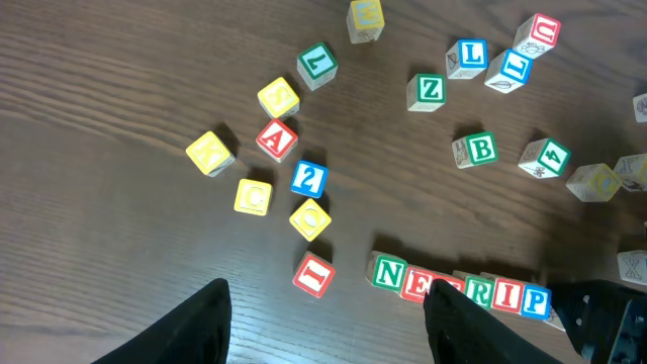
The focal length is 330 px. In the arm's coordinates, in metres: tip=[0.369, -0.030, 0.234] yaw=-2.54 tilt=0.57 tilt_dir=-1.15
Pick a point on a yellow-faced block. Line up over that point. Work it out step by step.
Yellow-faced block: at (310, 220)
Spot straight below the gripper: (296, 239)
Error right in the image: about 0.011 m
Error up in the image: about 0.019 m
Image right, in the arm's axes = (cos(yaw), sin(yaw)) = (cos(-2.54), sin(-2.54)) = (-0.824, -0.566)
Image up, in the arm's axes = (-sin(yaw), cos(yaw)) = (0.566, -0.824)
Move = error right * image right + error up * image up = 0.011 * (-0.824, -0.566) + 0.019 * (0.566, -0.824) = (0.002, -0.022) m
New position = tip + move = (0.369, -0.030) + (0.002, -0.022) = (0.371, -0.052) m
Distance to move = sqrt(0.002^2 + (-0.022)^2) = 0.022 m
Lined up to begin with (within 0.02 m)? 0.022 >= 0.02, so no
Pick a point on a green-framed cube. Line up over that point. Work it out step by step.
Green-framed cube: at (317, 66)
Spot straight below the gripper: (296, 239)
Error right in the image: about 0.016 m
Error up in the image: about 0.168 m
Image right, in the arm's axes = (cos(yaw), sin(yaw)) = (cos(-2.54), sin(-2.54)) = (-0.824, -0.566)
Image up, in the arm's axes = (-sin(yaw), cos(yaw)) = (0.566, -0.824)
Move = error right * image right + error up * image up = 0.016 * (-0.824, -0.566) + 0.168 * (0.566, -0.824) = (0.082, -0.147) m
New position = tip + move = (0.369, -0.030) + (0.082, -0.147) = (0.451, -0.177) m
Distance to move = sqrt(0.082^2 + (-0.147)^2) = 0.168 m
Lined up to begin with (within 0.02 m)? 0.168 >= 0.02, so no
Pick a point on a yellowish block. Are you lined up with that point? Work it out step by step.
Yellowish block: at (277, 96)
Spot straight below the gripper: (296, 239)
Error right in the image: about -0.023 m
Error up in the image: about 0.137 m
Image right, in the arm's axes = (cos(yaw), sin(yaw)) = (cos(-2.54), sin(-2.54)) = (-0.824, -0.566)
Image up, in the arm's axes = (-sin(yaw), cos(yaw)) = (0.566, -0.824)
Move = error right * image right + error up * image up = -0.023 * (-0.824, -0.566) + 0.137 * (0.566, -0.824) = (0.096, -0.100) m
New position = tip + move = (0.369, -0.030) + (0.096, -0.100) = (0.465, -0.130) m
Distance to move = sqrt(0.096^2 + (-0.100)^2) = 0.139 m
Lined up (within 0.02 m)? 0.139 >= 0.02, so no
